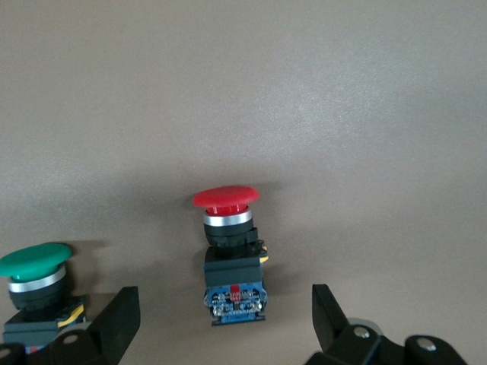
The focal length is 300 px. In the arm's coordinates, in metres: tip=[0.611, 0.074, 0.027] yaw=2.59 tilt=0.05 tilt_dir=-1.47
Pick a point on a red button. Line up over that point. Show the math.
Red button: pixel (226, 250)
Where the gripper would land: (226, 286)
Error right in the picture ≈ 0.000 m
Error up in the picture ≈ 0.020 m
Picture right, in the arm's axes = (cos(yaw), sin(yaw)) = (cos(2.59), sin(2.59)) = (-0.852, 0.524)
Picture up, in the arm's axes = (-sin(yaw), cos(yaw)) = (-0.524, -0.852)
Move = error right · picture right + error up · picture up = 0.000 · (-0.852, 0.524) + 0.020 · (-0.524, -0.852) = (-0.010, -0.017) m
New position = tip + move = (0.611, 0.074) + (-0.010, -0.017) = (0.601, 0.057) m
Length of the move = √((-0.010)² + (-0.017)²) = 0.01972 m
Lined up before moving (within 0.02 m)? 0.01972 < 0.02, so yes
